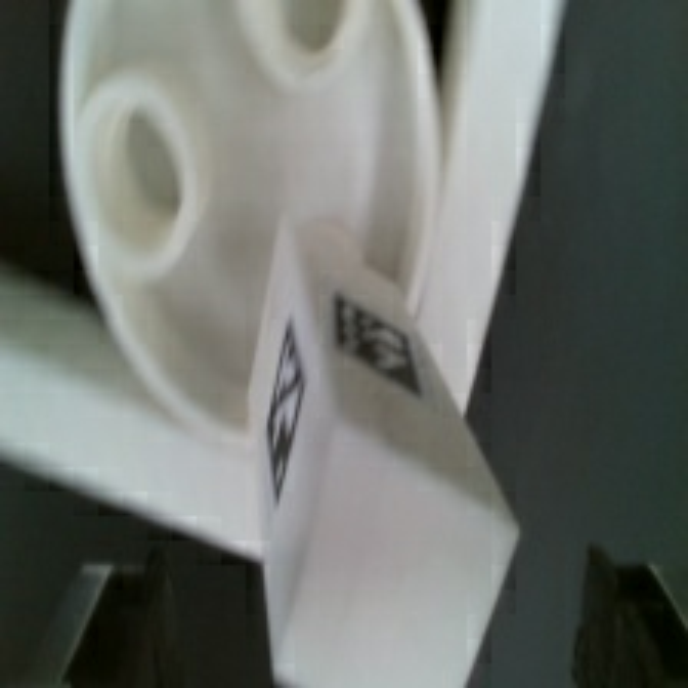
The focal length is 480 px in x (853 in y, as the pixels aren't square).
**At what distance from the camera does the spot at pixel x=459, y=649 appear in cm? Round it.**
9 centimeters.

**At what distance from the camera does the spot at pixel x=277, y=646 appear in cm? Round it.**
9 centimeters.

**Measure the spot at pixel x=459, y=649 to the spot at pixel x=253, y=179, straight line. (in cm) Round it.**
10 centimeters.

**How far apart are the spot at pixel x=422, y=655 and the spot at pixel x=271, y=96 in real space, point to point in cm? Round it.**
10 centimeters.

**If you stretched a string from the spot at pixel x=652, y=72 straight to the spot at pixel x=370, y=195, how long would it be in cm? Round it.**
10 centimeters.

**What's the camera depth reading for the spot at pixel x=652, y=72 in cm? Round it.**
16 centimeters.

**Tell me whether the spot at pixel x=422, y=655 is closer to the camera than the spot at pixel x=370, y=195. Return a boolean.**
True

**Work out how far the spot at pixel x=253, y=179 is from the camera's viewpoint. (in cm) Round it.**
16 centimeters.

